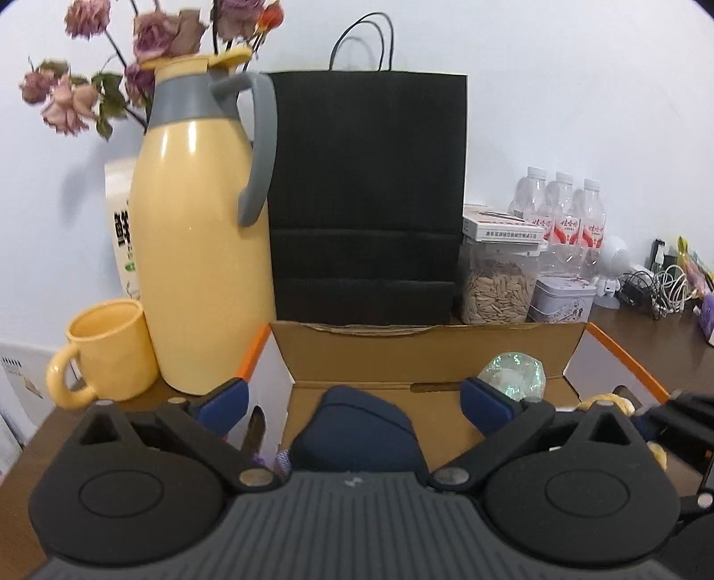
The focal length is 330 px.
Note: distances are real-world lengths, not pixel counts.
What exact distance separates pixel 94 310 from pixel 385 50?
1.726 feet

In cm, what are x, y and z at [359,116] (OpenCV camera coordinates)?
(0.5, -21.2, 34.9)

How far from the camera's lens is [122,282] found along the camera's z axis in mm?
331

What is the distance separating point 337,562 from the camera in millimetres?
38

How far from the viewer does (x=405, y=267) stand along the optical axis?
16.25 inches

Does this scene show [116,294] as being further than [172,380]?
Yes

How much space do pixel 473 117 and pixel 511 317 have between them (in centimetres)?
31.3

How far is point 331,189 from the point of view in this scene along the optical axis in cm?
38.1

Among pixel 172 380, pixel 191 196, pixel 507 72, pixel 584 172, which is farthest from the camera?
pixel 584 172

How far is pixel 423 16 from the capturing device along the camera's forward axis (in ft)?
1.227

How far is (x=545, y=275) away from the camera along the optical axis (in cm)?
46.5

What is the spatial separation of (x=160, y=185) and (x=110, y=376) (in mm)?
190

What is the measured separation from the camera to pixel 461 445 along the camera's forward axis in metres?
0.244

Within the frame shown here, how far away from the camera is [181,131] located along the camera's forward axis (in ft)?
0.730

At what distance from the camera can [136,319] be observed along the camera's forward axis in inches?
10.80

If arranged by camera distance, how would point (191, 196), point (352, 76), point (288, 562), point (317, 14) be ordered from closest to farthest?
1. point (288, 562)
2. point (191, 196)
3. point (352, 76)
4. point (317, 14)

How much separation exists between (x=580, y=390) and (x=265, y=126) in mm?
381

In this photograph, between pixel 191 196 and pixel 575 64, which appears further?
pixel 575 64

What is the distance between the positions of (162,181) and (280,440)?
22.9 centimetres

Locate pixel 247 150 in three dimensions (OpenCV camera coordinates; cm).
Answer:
(-9.3, -12.9, 26.0)

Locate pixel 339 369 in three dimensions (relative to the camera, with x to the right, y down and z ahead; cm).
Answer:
(-1.5, 6.7, 30.8)

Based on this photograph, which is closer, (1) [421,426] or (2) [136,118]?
(1) [421,426]

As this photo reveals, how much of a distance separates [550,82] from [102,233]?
846 mm
